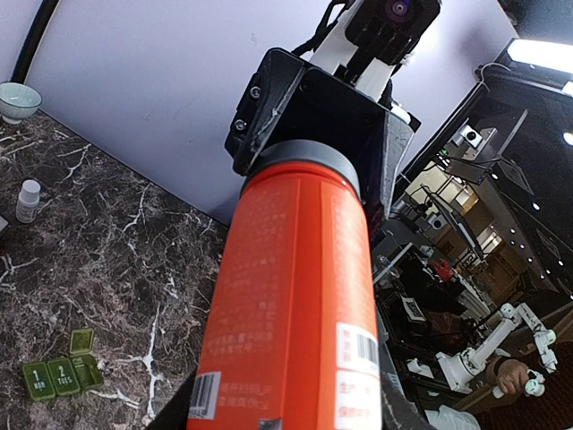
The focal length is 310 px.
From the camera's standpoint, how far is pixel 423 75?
644 mm

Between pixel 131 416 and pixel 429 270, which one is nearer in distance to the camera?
pixel 131 416

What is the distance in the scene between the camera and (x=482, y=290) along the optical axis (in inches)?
167.72

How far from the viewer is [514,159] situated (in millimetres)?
4049

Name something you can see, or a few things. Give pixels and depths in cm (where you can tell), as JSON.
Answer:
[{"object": "containers", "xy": [63, 374], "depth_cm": 23.4}, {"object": "small white vial", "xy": [29, 199], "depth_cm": 33.0}, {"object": "pale green bowl", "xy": [18, 98]}]

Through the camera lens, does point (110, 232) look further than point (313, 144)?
Yes

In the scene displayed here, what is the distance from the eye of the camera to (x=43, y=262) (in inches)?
13.11

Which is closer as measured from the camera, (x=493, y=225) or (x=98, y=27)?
(x=98, y=27)

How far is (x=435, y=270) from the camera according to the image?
3546mm

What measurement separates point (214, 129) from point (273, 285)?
671 millimetres

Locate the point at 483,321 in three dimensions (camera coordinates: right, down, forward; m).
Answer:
(2.685, 1.377, 3.270)

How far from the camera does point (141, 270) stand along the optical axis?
0.457 meters

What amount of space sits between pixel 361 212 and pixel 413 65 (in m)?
0.701

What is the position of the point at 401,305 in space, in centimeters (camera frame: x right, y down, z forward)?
(127.0, 91.7, 292.9)

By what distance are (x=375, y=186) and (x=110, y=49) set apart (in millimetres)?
726

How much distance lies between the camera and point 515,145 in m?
3.743

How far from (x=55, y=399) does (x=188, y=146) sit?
1.977ft

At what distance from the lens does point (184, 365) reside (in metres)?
0.378
